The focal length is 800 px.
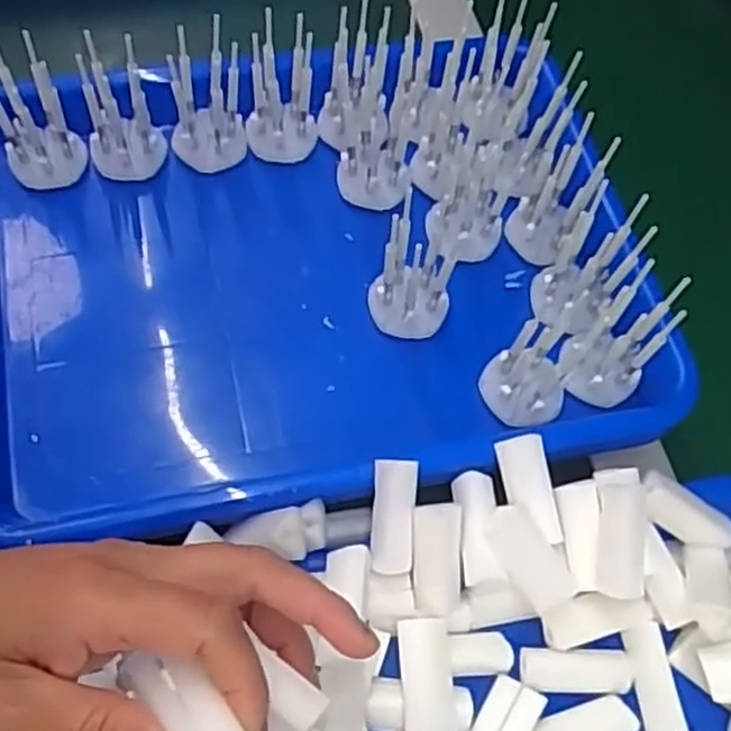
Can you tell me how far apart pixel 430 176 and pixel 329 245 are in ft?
0.214

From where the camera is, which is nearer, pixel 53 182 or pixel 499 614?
pixel 499 614

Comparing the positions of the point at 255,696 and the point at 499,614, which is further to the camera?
the point at 499,614

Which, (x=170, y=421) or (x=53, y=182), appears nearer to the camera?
(x=170, y=421)

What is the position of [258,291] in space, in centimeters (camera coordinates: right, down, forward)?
(-5.4, -3.8, 40.6)

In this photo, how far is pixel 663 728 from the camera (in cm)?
32.9

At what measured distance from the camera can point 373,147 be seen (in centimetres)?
43.3

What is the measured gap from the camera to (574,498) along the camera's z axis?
34.1 centimetres

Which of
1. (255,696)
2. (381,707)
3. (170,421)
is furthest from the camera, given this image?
(170,421)

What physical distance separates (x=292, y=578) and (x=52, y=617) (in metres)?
0.070

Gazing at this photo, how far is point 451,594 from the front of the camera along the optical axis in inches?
13.01

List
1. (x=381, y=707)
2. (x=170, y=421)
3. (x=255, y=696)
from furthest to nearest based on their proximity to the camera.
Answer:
(x=170, y=421), (x=381, y=707), (x=255, y=696)

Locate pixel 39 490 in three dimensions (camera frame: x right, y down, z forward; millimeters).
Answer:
(-141, 54, 338)

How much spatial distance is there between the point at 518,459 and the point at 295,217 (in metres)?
0.182

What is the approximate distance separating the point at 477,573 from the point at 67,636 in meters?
0.167

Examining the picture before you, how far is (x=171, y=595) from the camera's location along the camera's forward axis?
8.68 inches

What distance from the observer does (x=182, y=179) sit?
1.398 ft

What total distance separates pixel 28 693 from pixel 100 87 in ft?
0.953

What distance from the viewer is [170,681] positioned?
0.228 metres

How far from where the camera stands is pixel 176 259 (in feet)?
1.363

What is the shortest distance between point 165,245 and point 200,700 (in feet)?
0.850

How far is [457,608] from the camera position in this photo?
0.339 meters

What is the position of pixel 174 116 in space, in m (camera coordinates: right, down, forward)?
(-0.103, -0.135, 0.433)
